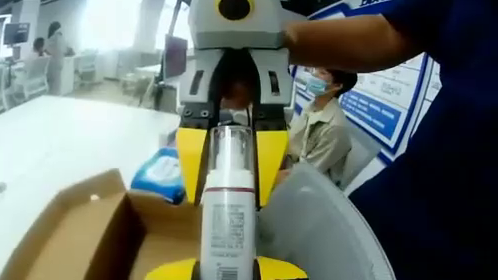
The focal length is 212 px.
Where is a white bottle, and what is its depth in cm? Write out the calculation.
Pixel: (228, 228)
Edge pixels: (201, 229), (255, 230)
Size in the image = √((255 − 201)² + (230 − 229)²) = 54 px
Real size ≈ 2.8 cm
Distance from the camera = focal length × real size / size in the image = 212 × 2.8 / 54 = 11.0 cm
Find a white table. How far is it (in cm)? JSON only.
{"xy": [49, 143], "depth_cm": 48.3}
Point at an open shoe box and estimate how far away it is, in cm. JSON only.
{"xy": [64, 268], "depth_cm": 17.6}
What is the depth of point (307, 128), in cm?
101.3
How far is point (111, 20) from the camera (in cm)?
354.3
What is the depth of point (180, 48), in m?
1.011
